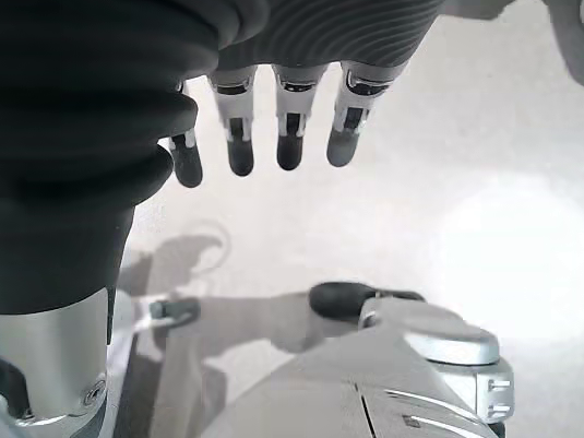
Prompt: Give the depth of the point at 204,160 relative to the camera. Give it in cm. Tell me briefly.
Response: The z-distance from the camera to the point at 204,160 is 67.3 cm.

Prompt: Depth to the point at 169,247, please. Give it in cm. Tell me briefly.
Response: Looking through the camera, the point at 169,247 is about 66.5 cm away.

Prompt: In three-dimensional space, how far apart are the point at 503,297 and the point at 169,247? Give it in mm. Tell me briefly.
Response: Going straight from the point at 503,297 to the point at 169,247 covers 587 mm.

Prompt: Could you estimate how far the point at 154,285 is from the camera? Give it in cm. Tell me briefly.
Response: The z-distance from the camera to the point at 154,285 is 66.0 cm.

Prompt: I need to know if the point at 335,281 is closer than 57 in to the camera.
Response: Yep.

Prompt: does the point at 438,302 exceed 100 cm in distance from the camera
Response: Nope.

